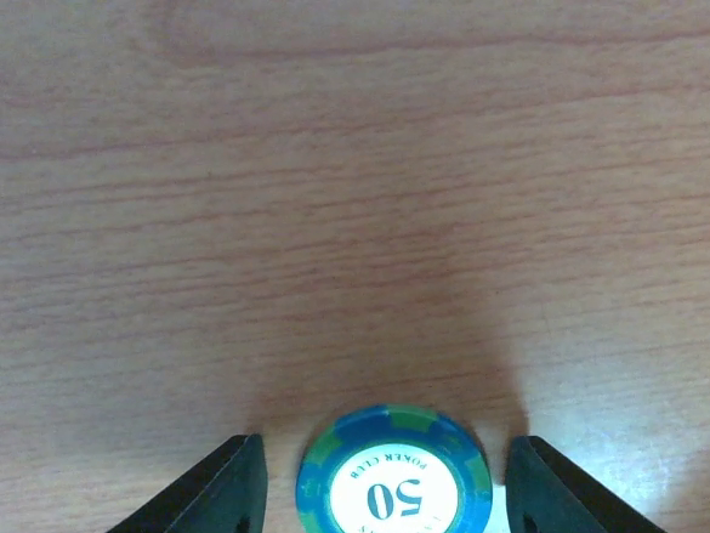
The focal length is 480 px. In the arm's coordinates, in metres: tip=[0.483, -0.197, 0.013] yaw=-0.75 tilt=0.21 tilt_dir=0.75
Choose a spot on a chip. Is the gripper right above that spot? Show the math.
Chip: at (395, 492)
Going straight down, the gripper lands at: (387, 464)
Gap right in the image ≈ 0.001 m
Gap up in the image ≈ -0.003 m
Image right, in the arm's axes = (cos(yaw), sin(yaw)) = (cos(-0.75), sin(-0.75)) = (0.732, -0.682)
Image up, in the arm's axes = (-sin(yaw), cos(yaw)) = (0.682, 0.732)
Move = gap right * image right + gap up * image up = 0.001 * (0.732, -0.682) + (-0.003) * (0.682, 0.732) = (-0.001, -0.003) m
Target = tip + move = (0.483, -0.197) + (-0.001, -0.003) = (0.482, -0.200) m
Distance to move = sqrt((-0.001)^2 + (-0.003)^2) = 0.003 m
Lined up (within 0.02 m)? 0.003 < 0.02, so yes
